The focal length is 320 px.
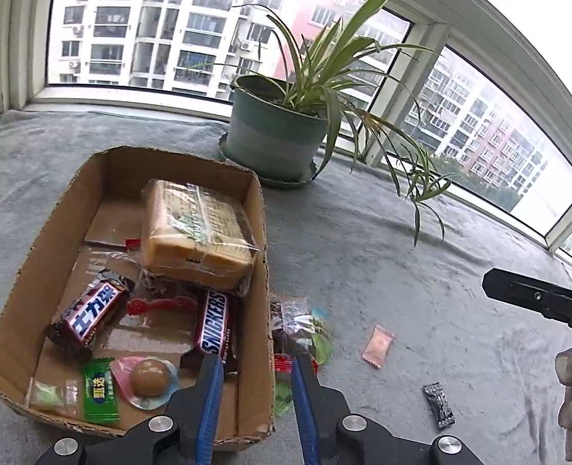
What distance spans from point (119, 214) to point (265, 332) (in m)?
0.20

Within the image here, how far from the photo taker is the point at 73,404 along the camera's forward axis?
149 mm

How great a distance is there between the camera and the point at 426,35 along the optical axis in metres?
0.45

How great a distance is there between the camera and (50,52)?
39.5 cm

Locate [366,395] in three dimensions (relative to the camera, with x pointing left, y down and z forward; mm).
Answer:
(-73, 139, 246)

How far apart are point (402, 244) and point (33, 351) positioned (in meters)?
0.46

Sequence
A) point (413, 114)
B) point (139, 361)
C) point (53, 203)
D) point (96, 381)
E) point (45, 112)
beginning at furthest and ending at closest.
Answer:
point (413, 114) → point (45, 112) → point (53, 203) → point (139, 361) → point (96, 381)

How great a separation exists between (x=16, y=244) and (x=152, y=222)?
0.529 ft

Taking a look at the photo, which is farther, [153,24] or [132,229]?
[153,24]

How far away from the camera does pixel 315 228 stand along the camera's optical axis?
0.39 m

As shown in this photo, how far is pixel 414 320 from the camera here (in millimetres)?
341

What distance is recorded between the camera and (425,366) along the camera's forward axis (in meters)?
0.29

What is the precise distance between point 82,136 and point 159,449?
18.11 inches

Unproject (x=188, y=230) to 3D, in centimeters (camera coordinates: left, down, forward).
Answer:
(6.8, -0.3, 21.7)

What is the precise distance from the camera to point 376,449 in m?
0.06

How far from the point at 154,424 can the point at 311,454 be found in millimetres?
42

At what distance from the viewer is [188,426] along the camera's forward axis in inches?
2.74

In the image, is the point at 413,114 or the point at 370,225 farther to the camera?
the point at 413,114

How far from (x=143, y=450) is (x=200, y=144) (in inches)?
17.48

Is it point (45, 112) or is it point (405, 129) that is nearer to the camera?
point (45, 112)

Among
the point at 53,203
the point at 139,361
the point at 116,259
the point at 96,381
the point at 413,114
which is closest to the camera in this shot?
the point at 96,381

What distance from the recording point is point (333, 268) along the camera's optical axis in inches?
13.81

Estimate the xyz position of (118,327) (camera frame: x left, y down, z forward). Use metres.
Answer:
(0.125, 0.068, 0.206)
